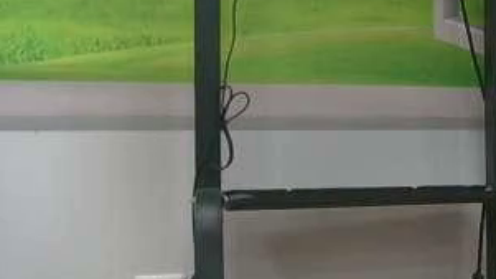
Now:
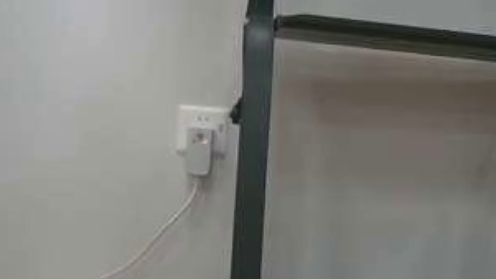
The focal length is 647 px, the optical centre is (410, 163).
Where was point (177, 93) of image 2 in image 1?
[131, 265]
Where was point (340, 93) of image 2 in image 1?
[296, 244]
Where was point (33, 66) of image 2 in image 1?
out of view
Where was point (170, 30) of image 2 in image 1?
[120, 203]
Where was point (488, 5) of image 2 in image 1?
[434, 140]
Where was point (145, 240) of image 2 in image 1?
out of view
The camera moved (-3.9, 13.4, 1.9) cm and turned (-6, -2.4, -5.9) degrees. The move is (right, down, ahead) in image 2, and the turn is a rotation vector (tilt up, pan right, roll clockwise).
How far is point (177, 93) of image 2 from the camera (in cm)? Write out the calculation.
In image 1: (131, 265)
Lens distortion: small
With the camera's turn undone = (131, 265) rotated by (6, 2.4, 5.9) degrees = (159, 168)
Parallax in y = 168 - 93 = 75 px
Pixels from centre = 168 - 163 = 5 px
Depth = (focal length * move down - pixels from centre * move ahead) / parallax = (647 * 13.4 - 5 * 1.9) / 75 = (8669.8 - 9.5) / 75 = 8660.3 / 75 = 115.5 cm
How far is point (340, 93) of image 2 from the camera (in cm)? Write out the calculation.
In image 1: (296, 244)
Lens distortion: small
With the camera's turn undone = (296, 244) rotated by (6, 2.4, 5.9) degrees = (320, 165)
Parallax in y = 165 - 93 = 72 px
Pixels from centre = 165 - 163 = 2 px
Depth = (focal length * move down - pixels from centre * move ahead) / parallax = (647 * 13.4 - 2 * 1.9) / 72 = (8669.8 - 3.8) / 72 = 8666 / 72 = 120.4 cm
